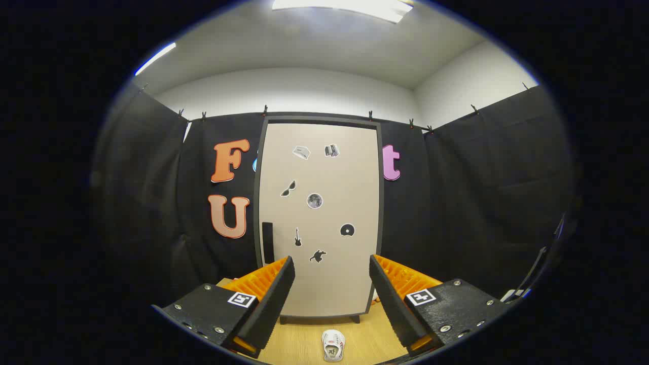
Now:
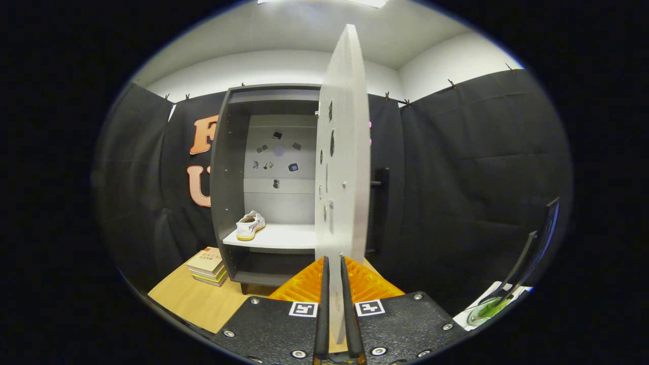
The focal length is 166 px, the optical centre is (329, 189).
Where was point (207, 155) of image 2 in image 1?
[231, 185]
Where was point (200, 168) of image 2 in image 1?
[223, 198]
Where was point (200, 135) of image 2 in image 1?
[221, 161]
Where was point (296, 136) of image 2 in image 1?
hidden
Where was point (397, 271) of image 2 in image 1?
hidden
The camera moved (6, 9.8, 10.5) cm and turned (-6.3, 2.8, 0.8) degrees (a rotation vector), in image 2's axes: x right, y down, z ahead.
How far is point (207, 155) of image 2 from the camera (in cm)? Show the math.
In image 1: (231, 185)
Lens distortion: too large to triangulate
Depth by eye ≈ 80.2 cm
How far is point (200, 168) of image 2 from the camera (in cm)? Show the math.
In image 1: (223, 198)
Lens distortion: too large to triangulate
Depth by eye ≈ 79.1 cm
